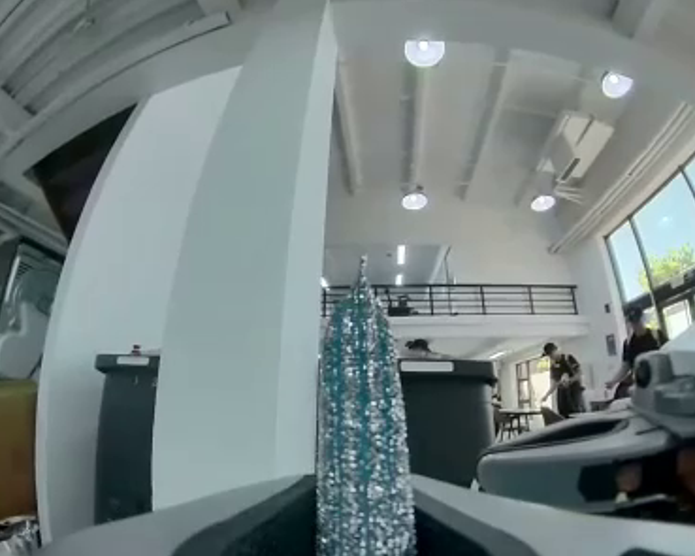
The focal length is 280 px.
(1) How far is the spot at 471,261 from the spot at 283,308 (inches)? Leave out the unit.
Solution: 261.9
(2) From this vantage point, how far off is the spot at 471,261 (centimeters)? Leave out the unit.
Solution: 633.7
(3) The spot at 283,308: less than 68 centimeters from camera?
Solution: Yes
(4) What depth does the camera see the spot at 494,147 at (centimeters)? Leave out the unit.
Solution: 545.3
